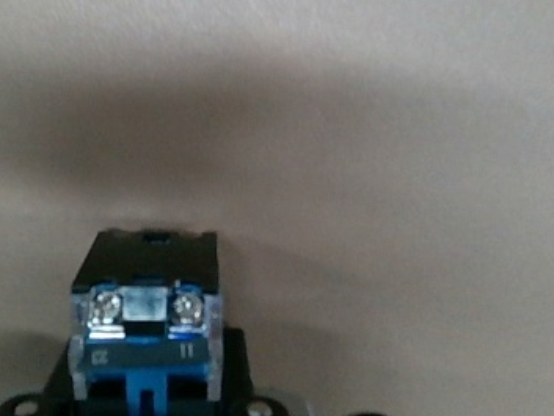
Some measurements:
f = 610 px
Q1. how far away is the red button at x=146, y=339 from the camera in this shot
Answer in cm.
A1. The camera is 12.4 centimetres from the red button at x=146, y=339.

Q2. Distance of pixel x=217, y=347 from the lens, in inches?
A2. It's about 5.0 inches away.

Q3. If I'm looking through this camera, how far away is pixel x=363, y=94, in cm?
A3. Somewhere near 14.7 centimetres.

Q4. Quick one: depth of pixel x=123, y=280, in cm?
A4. About 12.6 centimetres from the camera.

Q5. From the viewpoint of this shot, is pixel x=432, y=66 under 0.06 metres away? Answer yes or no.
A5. No

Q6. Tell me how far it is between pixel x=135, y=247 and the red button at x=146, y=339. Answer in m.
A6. approx 0.026 metres

